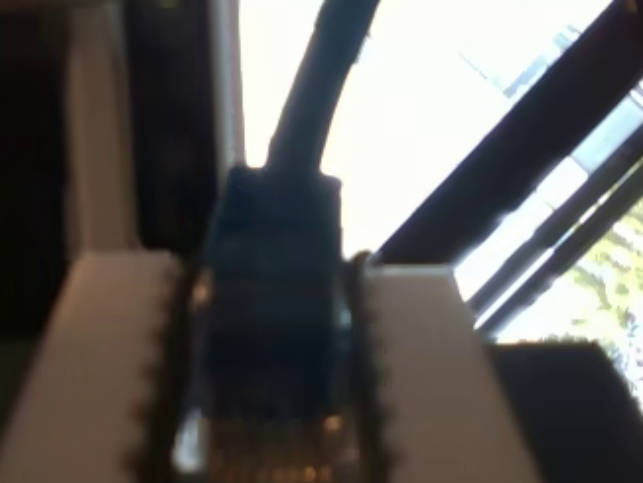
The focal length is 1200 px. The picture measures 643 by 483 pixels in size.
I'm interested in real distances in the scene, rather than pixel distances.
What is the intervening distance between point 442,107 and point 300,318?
3.770 metres

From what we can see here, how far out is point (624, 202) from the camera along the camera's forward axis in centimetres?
392.4

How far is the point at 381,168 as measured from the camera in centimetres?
395.2

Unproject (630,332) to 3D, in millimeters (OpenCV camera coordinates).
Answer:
(1040, 307, 4084)

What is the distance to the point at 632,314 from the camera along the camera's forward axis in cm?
406.3

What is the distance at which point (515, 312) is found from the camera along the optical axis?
404.8 cm

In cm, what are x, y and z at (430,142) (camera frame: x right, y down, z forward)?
(35.0, -31.5, 387.8)

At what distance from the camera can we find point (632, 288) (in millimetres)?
4036

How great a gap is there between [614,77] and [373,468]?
262.8cm

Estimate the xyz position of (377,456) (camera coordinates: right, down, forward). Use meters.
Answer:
(0.004, 0.016, 0.091)

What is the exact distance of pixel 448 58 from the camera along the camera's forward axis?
3806mm

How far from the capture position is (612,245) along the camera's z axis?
157.13 inches

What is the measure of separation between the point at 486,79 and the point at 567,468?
12.324ft

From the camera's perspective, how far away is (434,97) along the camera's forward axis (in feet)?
12.624

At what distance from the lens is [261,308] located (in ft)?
0.398
